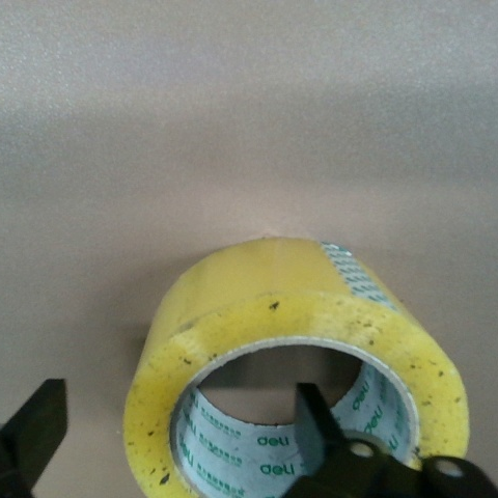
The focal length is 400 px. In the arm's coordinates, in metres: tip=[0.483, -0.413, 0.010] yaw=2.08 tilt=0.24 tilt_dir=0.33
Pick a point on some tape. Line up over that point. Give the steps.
Tape: at (298, 353)
Spot straight below the gripper: (181, 405)
Offset right in the image ~ 0.049 m
Offset up in the image ~ 0.016 m
Image right, in the arm's axes = (cos(yaw), sin(yaw)) = (cos(2.08), sin(2.08)) = (-0.487, 0.873)
Image up, in the arm's axes = (-sin(yaw), cos(yaw)) = (-0.873, -0.487)
Move = offset right * image right + offset up * image up = 0.049 * (-0.487, 0.873) + 0.016 * (-0.873, -0.487) = (-0.038, 0.035) m
New position = tip + move = (0.483, -0.413) + (-0.038, 0.035) = (0.445, -0.378) m
Distance to move = sqrt((-0.038)**2 + 0.035**2) = 0.052 m
Already lined up (within 0.02 m)? 0.052 >= 0.02, so no
